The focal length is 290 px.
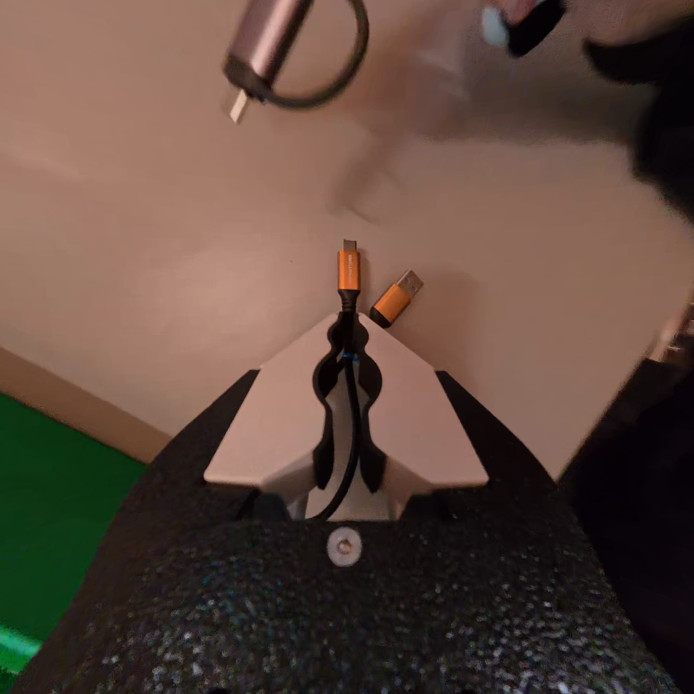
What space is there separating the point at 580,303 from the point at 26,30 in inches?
13.71

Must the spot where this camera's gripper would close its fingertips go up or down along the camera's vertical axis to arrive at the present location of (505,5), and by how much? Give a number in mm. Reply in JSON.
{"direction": "up", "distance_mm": 107}

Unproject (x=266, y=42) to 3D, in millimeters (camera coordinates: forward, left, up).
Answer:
(69, 19, 72)

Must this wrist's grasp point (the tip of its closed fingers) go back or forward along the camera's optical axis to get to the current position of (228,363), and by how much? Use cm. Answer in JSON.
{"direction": "forward", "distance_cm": 3.2}

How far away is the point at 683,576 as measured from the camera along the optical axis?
0.620 feet

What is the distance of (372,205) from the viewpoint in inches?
6.89

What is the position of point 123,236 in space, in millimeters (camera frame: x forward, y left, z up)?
(167, 128, 64)

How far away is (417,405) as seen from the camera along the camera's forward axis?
0.083 metres

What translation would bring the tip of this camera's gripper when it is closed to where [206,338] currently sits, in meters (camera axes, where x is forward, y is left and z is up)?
(0.028, 0.087, -0.009)

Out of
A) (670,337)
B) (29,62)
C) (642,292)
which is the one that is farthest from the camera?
(670,337)

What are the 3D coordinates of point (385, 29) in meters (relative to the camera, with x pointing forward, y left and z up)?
(0.160, -0.021, 0.174)

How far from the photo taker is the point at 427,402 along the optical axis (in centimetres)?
8.4

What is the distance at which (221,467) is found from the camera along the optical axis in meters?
0.067

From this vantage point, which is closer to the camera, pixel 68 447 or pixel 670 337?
pixel 68 447

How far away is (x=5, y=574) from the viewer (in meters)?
0.100

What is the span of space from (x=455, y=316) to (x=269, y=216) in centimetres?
13.1

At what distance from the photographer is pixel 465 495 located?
6.2cm

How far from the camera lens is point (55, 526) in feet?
0.403

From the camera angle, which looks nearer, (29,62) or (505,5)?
(505,5)

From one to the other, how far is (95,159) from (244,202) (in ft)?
0.266

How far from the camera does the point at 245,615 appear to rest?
4.3 centimetres

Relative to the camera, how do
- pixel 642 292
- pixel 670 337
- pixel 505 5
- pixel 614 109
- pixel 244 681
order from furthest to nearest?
pixel 670 337 > pixel 642 292 > pixel 614 109 > pixel 505 5 > pixel 244 681

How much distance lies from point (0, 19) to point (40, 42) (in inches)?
0.77

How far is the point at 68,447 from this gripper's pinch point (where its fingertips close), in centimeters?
17.4

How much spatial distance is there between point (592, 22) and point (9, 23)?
0.898 feet

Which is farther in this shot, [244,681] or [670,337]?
[670,337]

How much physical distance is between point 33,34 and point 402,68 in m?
0.192
